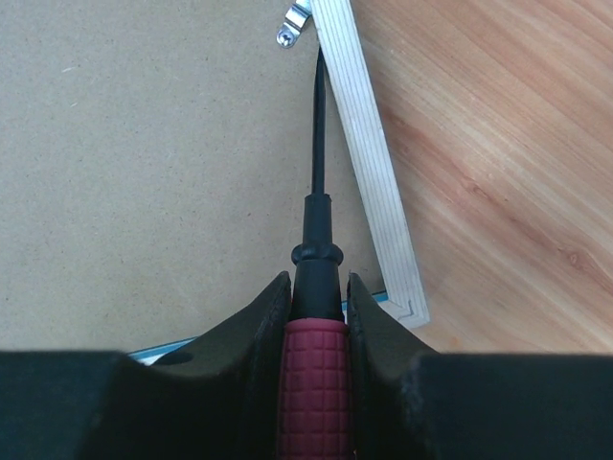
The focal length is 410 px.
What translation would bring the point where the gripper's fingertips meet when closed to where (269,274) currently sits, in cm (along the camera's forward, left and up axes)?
(3.6, 2.1, -0.1)

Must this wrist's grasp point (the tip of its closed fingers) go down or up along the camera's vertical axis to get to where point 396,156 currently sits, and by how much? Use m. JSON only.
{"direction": "up", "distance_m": 0.050}

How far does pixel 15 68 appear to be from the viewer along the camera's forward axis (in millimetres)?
184

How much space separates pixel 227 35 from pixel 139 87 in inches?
1.72

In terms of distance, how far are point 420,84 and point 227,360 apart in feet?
0.462

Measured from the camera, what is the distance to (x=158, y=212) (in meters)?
0.187

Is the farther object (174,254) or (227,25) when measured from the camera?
(174,254)

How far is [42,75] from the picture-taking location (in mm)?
183

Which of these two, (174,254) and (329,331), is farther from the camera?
(174,254)

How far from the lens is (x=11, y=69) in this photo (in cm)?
18.4

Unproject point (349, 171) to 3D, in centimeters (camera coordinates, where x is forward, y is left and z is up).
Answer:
(17.3, -1.8, 2.5)

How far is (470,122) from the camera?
0.168 metres

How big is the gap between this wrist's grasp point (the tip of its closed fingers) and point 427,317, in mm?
51

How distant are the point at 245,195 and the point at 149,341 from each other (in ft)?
0.278

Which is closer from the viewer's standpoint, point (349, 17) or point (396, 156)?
point (349, 17)

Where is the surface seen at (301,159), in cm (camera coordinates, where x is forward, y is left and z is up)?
(17.5, 0.2, 3.0)

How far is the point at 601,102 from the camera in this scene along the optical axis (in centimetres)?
15.9

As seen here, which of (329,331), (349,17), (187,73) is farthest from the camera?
(187,73)

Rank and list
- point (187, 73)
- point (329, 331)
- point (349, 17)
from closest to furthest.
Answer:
point (329, 331) → point (349, 17) → point (187, 73)

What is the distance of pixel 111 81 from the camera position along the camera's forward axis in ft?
0.589

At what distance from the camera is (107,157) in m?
0.186

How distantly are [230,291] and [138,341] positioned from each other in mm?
52

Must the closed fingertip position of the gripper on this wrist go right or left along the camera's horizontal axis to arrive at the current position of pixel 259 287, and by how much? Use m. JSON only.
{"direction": "left", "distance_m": 0.026}

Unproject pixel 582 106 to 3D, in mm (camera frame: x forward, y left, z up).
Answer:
(161, -114, 51)

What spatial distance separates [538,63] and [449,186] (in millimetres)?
61

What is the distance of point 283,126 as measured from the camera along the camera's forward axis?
6.85 inches

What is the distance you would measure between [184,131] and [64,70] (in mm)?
57
